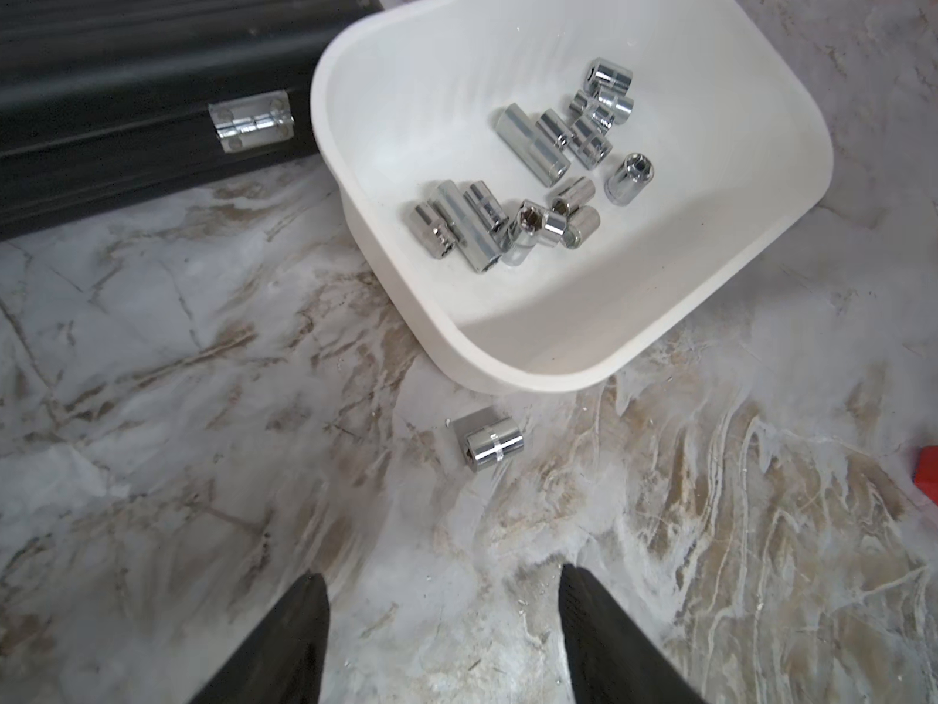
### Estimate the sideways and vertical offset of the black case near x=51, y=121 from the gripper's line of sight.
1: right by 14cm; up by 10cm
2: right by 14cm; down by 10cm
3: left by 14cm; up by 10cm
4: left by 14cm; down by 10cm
3

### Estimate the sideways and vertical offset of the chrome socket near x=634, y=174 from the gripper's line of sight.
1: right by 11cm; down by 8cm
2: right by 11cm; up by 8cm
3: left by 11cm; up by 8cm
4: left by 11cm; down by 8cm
2

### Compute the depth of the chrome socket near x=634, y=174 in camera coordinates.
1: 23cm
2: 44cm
1

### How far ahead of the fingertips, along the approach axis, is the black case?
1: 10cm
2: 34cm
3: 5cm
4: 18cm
1

